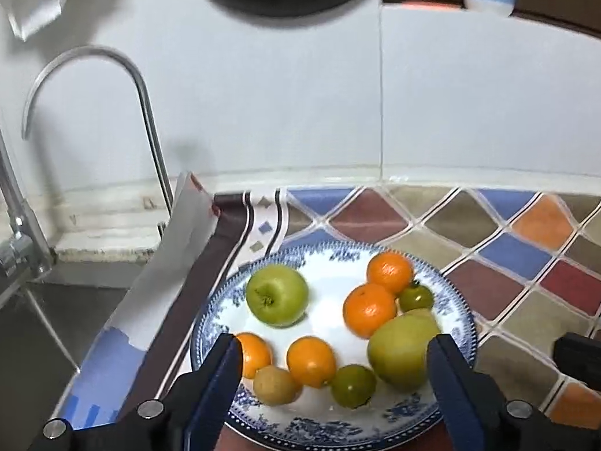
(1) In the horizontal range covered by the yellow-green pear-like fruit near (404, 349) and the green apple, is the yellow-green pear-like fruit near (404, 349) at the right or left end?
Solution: right
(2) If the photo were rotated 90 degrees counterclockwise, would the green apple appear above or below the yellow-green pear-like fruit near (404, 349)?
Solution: below
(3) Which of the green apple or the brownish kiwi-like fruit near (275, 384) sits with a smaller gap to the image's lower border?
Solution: the brownish kiwi-like fruit
